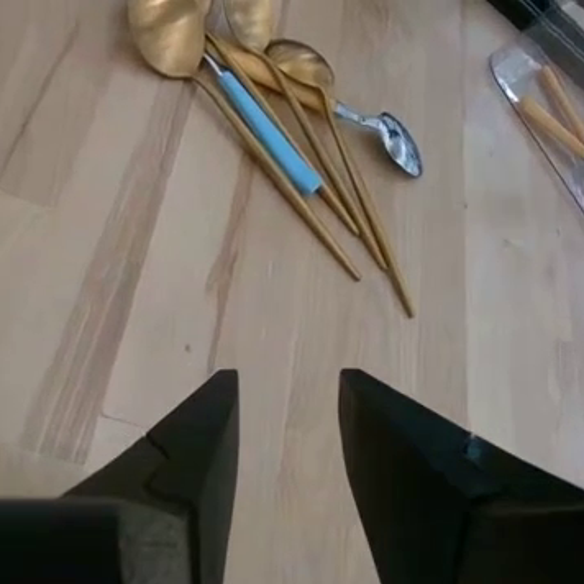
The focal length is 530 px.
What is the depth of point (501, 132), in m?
0.491
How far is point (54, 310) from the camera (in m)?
0.222
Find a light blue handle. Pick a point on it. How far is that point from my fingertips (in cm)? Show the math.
Where the fingertips would meet: pixel (291, 388), depth ≈ 10.9 cm
Light blue handle: pixel (304, 177), depth ≈ 31.5 cm
Forward = object depth − fingertip depth = 31.5 − 10.9 = 20.6 cm
Right of the fingertips ≈ 2.8 cm
Down from the fingertips ≈ -9.0 cm
Distance = √(forward² + right² + down²) = √(20.6² + 2.8² + (-9.0)²) = 22.7 cm
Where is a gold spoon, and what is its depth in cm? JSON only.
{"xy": [176, 38], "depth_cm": 28.4}
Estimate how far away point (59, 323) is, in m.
0.222
